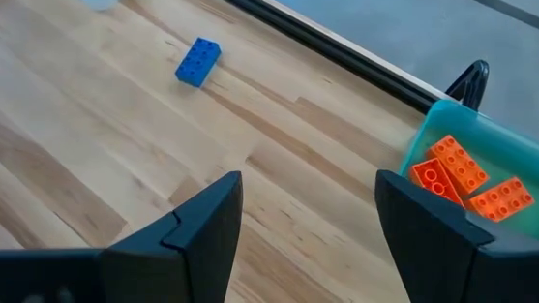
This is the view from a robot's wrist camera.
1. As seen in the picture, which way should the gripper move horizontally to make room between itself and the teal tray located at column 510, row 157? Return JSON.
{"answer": "left"}
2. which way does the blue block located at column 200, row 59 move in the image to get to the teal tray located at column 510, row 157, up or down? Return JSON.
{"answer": "down"}
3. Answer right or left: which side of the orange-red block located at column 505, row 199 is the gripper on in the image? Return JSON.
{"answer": "left"}
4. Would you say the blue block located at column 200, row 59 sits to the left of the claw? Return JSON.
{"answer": true}
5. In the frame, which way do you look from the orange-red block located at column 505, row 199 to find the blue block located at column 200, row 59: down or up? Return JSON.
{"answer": "up"}
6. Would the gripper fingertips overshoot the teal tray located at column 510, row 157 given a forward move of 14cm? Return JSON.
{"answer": false}
